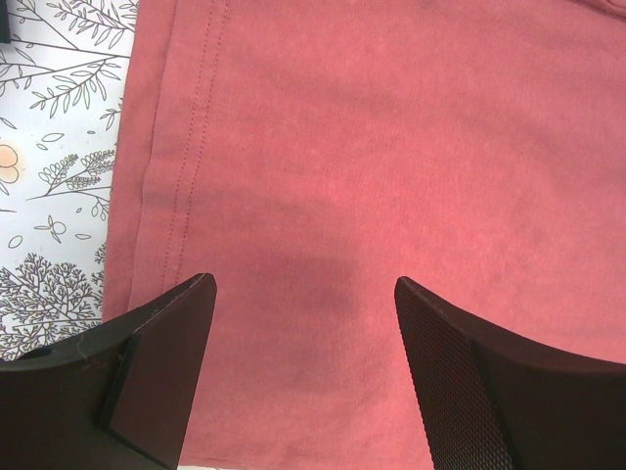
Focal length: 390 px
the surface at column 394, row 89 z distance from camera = 7 in
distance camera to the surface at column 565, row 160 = 7 in
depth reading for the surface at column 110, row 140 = 7 in
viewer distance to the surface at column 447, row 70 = 7 in
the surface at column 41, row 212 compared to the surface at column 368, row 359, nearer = The surface at column 41, row 212
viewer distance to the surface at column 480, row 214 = 7 in
